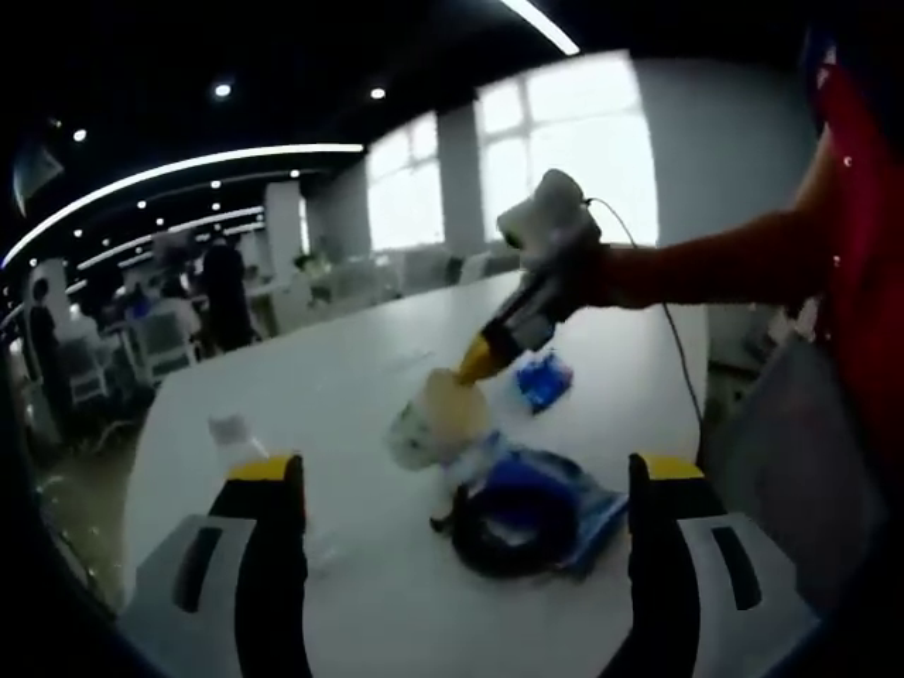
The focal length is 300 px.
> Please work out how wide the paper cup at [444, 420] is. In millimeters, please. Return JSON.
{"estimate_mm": 58}
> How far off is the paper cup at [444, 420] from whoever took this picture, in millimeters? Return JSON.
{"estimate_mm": 229}
